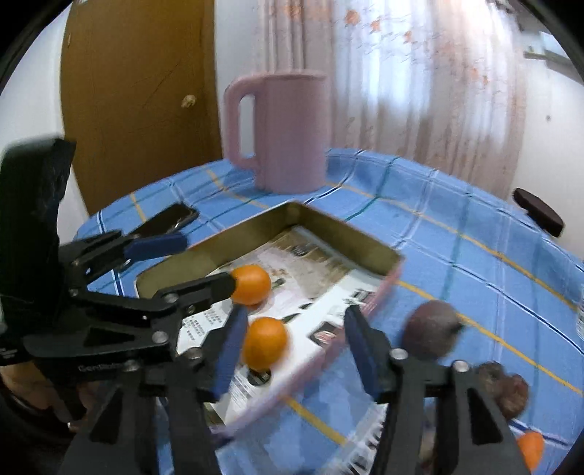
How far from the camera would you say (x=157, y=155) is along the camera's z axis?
0.812m

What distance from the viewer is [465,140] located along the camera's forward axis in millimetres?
1059

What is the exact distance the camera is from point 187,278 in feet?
0.688

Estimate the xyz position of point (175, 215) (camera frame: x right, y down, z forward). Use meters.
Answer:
(-0.191, -0.058, 0.321)

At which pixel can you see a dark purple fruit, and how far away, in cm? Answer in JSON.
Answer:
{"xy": [433, 331], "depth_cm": 12.9}

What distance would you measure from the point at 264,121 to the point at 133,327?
0.346 meters

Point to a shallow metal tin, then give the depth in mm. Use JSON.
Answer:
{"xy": [387, 252], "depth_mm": 192}

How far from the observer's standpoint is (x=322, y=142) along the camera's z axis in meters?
0.354

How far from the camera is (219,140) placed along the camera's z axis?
909 mm

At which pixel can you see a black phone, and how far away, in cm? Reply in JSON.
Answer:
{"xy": [168, 221], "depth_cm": 30.9}

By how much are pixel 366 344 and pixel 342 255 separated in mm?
167

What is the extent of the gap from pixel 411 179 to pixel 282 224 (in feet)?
0.808

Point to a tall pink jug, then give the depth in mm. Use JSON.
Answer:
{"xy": [288, 132], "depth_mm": 322}

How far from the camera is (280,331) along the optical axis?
0.496ft

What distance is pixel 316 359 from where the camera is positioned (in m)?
0.120

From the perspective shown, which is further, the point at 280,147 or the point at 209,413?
the point at 280,147

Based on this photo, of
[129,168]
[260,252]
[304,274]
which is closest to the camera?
[304,274]

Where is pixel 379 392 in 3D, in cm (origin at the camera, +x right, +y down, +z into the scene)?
(2.9, 4.8, 6.1)

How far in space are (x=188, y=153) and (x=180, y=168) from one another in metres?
0.079

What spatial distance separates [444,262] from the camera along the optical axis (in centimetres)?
23.6

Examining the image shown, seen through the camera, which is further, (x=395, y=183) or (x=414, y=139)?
(x=414, y=139)
